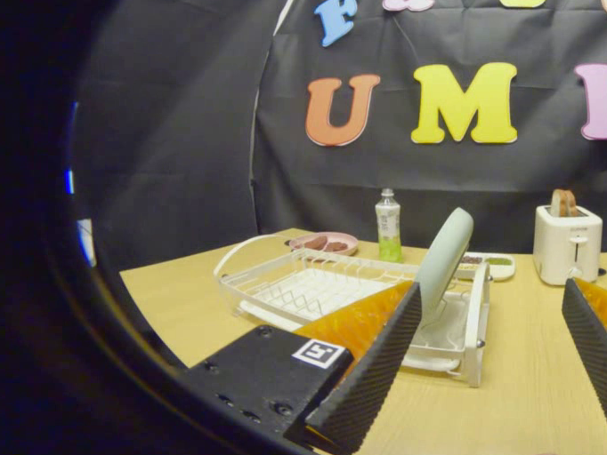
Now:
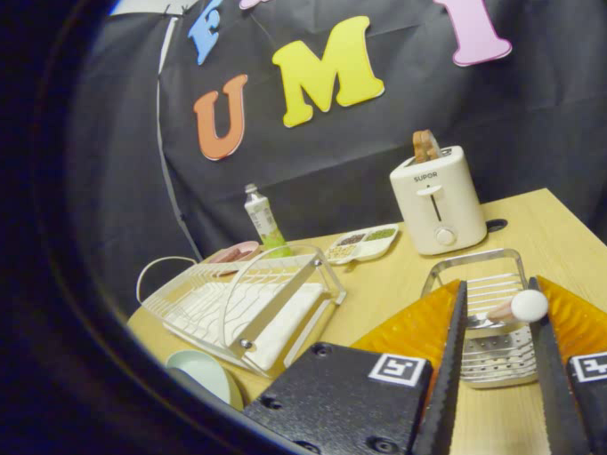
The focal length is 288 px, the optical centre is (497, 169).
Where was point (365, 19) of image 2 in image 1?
[512, 68]
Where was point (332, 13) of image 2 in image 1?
[481, 50]
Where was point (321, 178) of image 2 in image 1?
[433, 197]
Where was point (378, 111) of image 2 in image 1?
[506, 155]
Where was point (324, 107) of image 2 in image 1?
[456, 137]
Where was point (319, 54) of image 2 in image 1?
[463, 86]
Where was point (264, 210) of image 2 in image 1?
[396, 216]
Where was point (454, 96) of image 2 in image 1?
[574, 162]
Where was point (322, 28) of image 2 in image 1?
[470, 62]
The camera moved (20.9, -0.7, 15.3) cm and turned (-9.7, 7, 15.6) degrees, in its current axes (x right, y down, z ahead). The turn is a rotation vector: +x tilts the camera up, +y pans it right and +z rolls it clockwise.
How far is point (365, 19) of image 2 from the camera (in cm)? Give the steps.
Match in image 1: (512, 68)
Lens distortion: too large to triangulate
Estimated depth: about 64.3 cm
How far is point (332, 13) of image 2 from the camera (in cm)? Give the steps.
Match in image 1: (481, 50)
Lens distortion: too large to triangulate
Estimated depth: about 61.8 cm
